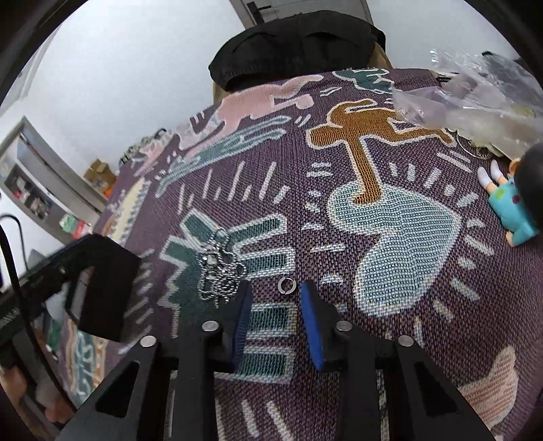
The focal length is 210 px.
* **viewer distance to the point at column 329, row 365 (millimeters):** 63
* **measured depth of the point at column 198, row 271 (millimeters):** 183
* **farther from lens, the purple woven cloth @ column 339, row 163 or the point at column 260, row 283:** purple woven cloth @ column 339, row 163
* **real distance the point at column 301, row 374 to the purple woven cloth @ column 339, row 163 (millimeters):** 183
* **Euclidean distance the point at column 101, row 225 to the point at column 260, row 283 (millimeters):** 436
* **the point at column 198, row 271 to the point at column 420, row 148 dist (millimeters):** 253
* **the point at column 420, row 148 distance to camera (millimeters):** 163
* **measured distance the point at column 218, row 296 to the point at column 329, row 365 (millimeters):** 117
